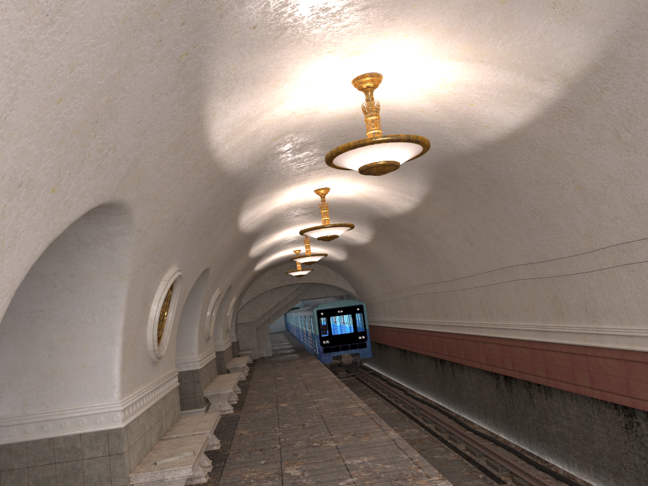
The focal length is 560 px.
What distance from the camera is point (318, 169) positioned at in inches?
341

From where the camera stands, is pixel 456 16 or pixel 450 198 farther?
pixel 450 198

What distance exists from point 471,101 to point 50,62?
439 centimetres

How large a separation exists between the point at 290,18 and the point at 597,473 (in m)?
7.18

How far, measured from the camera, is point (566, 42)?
440 centimetres

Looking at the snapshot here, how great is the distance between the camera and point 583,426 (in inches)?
308

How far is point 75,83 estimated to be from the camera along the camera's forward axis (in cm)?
273

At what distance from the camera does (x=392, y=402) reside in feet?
53.9

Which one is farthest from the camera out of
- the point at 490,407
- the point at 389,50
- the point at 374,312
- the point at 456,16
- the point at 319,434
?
the point at 374,312

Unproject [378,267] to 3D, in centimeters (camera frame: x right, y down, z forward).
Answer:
(169, 75, 1729)

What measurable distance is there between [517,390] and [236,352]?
15.1 meters

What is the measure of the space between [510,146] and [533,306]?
10.6 feet

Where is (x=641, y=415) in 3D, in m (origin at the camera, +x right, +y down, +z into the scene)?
(3.70, 2.01, 6.55)

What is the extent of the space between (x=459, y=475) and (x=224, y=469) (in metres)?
4.25

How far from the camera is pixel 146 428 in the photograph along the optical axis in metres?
6.39

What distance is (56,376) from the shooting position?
5441mm

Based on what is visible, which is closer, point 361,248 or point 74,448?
point 74,448

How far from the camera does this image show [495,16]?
4308 mm

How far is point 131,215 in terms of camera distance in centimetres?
466

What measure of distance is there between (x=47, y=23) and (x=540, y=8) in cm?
338

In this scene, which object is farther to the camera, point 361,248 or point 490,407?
point 361,248

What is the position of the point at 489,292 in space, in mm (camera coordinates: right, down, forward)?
(2999, 889, 10171)

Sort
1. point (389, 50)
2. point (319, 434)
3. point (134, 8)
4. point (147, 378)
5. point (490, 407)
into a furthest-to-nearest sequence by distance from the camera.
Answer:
point (490, 407) → point (319, 434) → point (147, 378) → point (389, 50) → point (134, 8)
